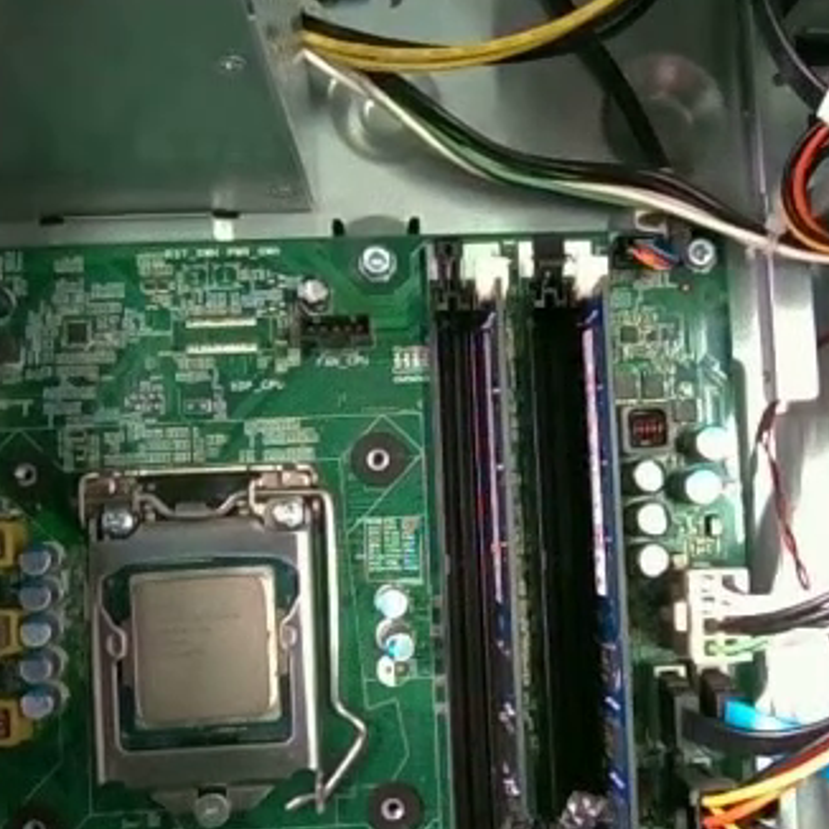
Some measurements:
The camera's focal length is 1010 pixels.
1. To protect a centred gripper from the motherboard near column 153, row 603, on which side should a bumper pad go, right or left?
left
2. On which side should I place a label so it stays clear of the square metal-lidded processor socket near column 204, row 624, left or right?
right
